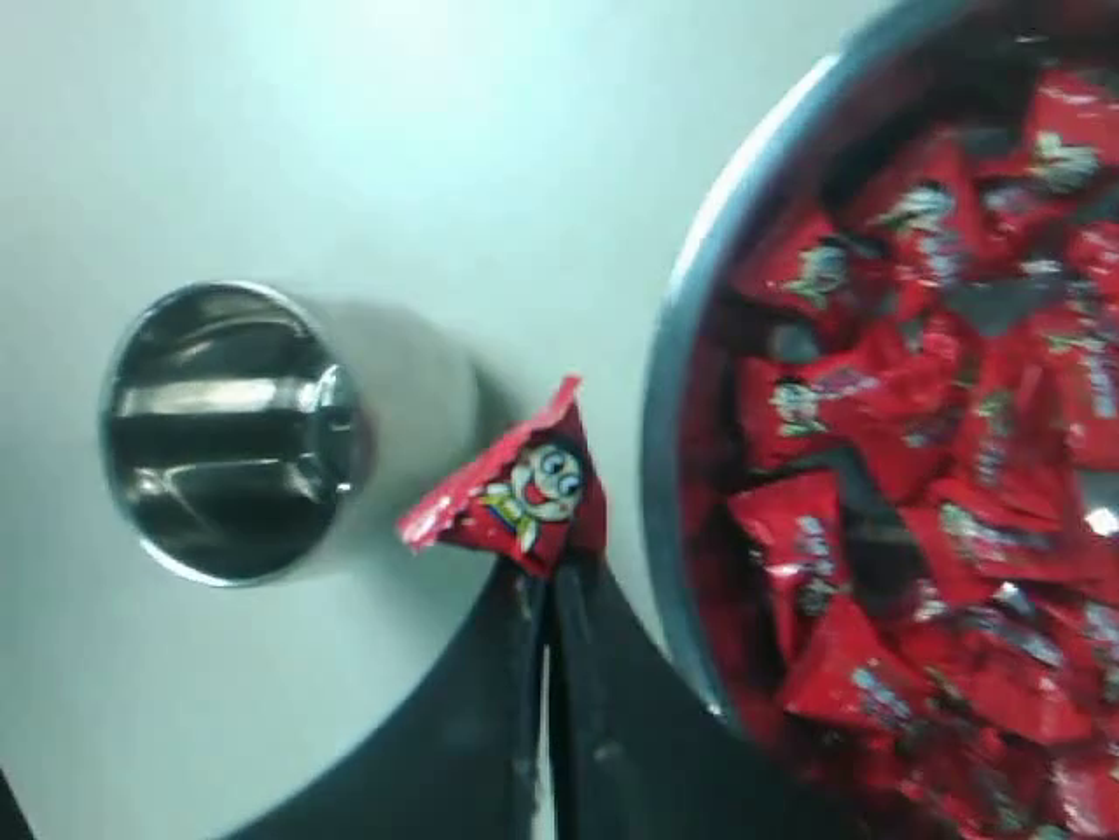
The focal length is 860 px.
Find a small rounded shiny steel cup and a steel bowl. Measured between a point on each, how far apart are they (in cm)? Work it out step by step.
Small rounded shiny steel cup: pixel (257, 415), depth ≈ 22.6 cm
Steel bowl: pixel (934, 60), depth ≈ 18.5 cm
Offset in the image plane ≈ 17.6 cm
Depth offset = 22.6 - 18.5 = 4.1 cm
Straight-line distance = √(offset in the image plane² + depth offset²) = √(17.6² + 4.1²) = 18.1 cm
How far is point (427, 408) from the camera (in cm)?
20.0
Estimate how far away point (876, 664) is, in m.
0.197
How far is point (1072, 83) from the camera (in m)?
0.186
